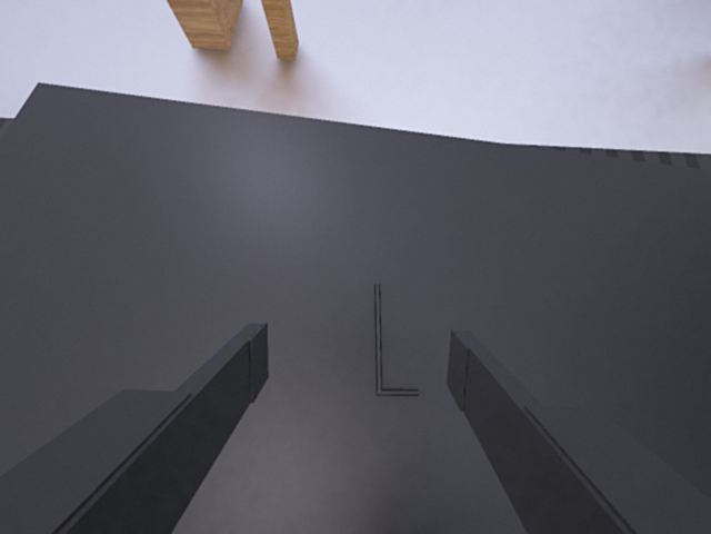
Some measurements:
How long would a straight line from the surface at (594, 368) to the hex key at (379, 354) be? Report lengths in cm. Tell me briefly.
Approximately 14.6 centimeters.

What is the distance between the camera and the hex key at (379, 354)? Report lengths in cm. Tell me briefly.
Its depth is about 19.9 centimeters.

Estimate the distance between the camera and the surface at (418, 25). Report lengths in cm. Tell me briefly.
Approximately 142.2 centimeters.

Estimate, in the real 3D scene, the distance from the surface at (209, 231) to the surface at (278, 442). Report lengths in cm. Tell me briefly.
Best guess: 16.4 centimeters.

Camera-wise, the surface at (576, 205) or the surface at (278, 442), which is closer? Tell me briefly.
Looks like the surface at (278, 442).

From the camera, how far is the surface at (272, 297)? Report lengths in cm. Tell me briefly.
About 21.6 centimeters from the camera.

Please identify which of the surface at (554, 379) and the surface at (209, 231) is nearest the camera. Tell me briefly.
The surface at (554, 379) sits closer.

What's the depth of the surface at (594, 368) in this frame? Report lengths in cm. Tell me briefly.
It's 19.6 centimeters away.

